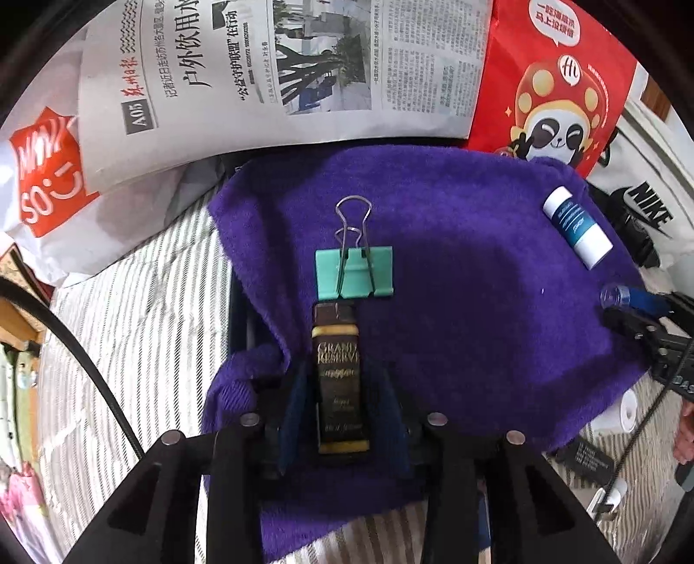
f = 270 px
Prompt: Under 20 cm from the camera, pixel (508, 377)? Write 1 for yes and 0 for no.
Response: 1

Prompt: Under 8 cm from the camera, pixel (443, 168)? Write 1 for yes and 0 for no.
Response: 0

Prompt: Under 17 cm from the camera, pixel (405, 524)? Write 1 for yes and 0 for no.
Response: 1

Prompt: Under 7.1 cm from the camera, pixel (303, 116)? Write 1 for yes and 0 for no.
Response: 0

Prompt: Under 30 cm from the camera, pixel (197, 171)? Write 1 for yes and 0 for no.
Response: 1

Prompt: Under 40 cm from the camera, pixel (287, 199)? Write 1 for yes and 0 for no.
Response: 1

